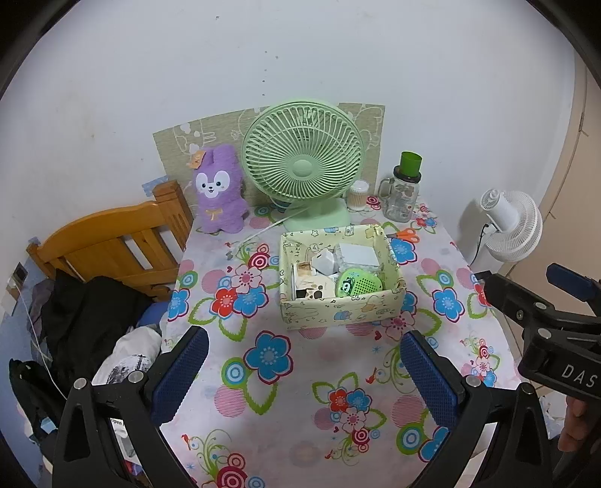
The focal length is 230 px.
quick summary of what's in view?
A table with a floral cloth stands against a white wall, holding various household items, with a wooden chair and some clothes off to the left and dark gripper parts at the edges.

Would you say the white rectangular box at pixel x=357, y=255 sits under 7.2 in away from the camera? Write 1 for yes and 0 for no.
0

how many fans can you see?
There are two fans.

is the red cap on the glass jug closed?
The cap on the glass jug is green, not red, and it looks to be on.

